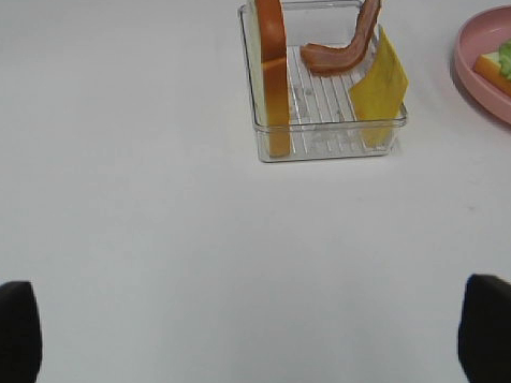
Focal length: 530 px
Tell me if the tool tip is pointed at the toast slice near (265, 41) with no more than 5.1 centimetres of miss. -> yes
The gripper tips — how far from the yellow cheese slice near (377, 94)? I need it in cm. -> 41.1
What's the approach-axis offset to the toast slice near (265, 41) from the fingertips? I need it in cm. -> 32.1
